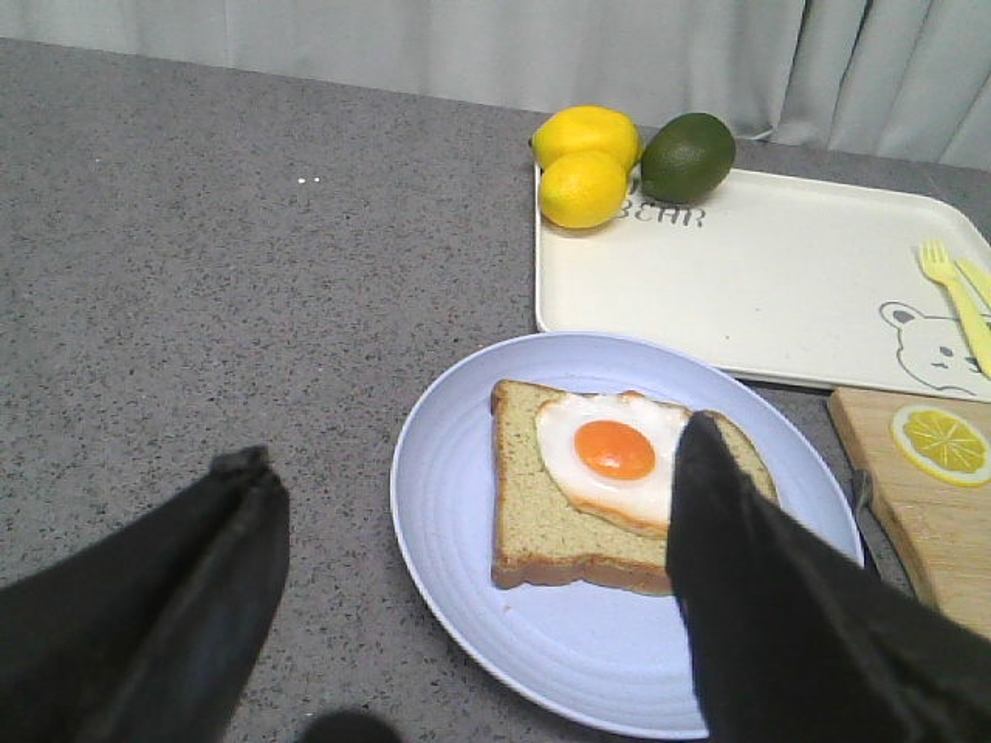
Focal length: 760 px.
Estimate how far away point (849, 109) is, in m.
0.74
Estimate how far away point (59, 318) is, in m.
0.44
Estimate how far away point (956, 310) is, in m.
0.57
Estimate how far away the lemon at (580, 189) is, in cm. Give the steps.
Physical span ≈ 6.5 cm
Edges: (539, 189), (626, 189)
Span in the image = 626 - 539 = 87 px
Depth = focal length * physical span / span in the image = 760 * 6.5 / 87 = 56.8 cm
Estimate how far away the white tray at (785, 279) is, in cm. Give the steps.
Physical span ≈ 31.3 cm
Edges: (536, 250), (947, 298)
Span in the image = sqrt((947 - 536)^2 + (298 - 250)^2) = 414 px
Depth = focal length * physical span / span in the image = 760 * 31.3 / 414 = 57.5 cm
